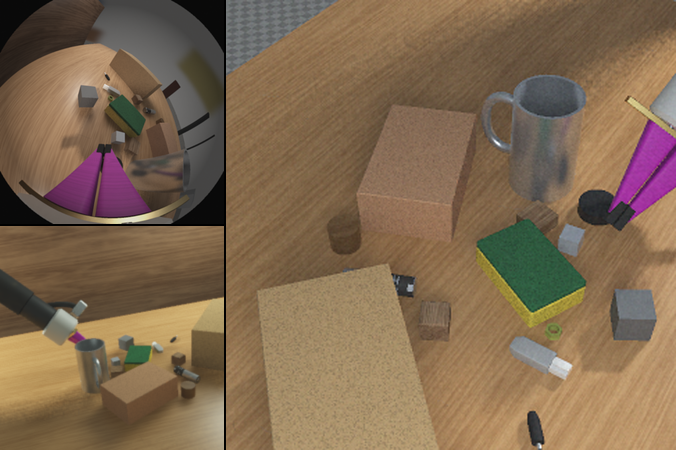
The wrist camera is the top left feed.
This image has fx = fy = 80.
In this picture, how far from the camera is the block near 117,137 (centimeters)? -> About 13.0 centimeters.
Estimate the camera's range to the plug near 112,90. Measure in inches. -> About 8.0 inches.
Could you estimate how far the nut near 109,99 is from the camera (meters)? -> About 0.191 meters.
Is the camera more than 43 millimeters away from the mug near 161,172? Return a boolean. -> True
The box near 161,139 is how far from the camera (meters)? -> About 0.161 meters.
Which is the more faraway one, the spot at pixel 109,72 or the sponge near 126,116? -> The spot at pixel 109,72.
